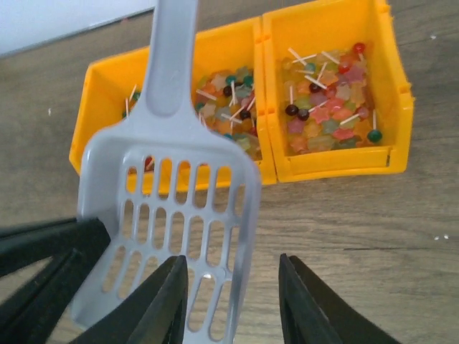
The gripper needs to line up with the orange bin at x=320, y=25; what side-to-side move does that take (inches)?
3.9 in right
The gripper needs to line up with the white slotted plastic scoop at x=163, y=129; what side-to-side move does that take (inches)?
1.2 in left
Forward distance along the approach axis, fingertips to the orange bin at x=320, y=25 (inches)?
11.0 in
Give me the range from the camera to the white slotted plastic scoop at x=163, y=129. In inches, please.
4.7 in
